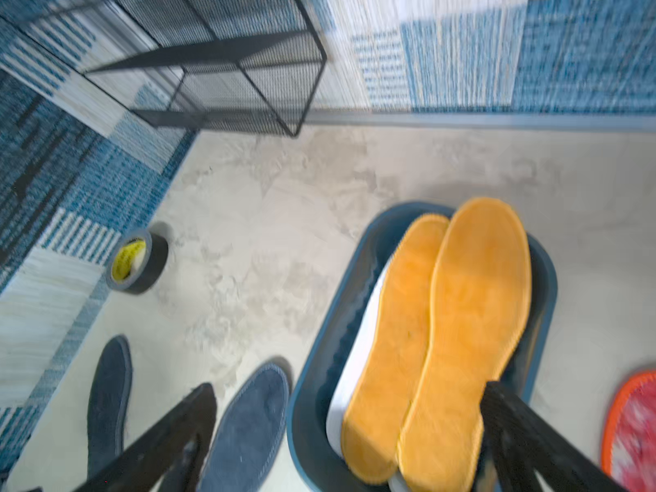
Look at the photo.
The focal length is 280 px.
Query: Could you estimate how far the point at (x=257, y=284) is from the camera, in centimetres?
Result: 39.9
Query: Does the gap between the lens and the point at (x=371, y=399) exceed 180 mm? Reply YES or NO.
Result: YES
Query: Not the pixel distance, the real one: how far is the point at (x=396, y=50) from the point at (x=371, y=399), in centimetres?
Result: 38.0
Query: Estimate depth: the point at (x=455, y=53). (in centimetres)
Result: 31.6
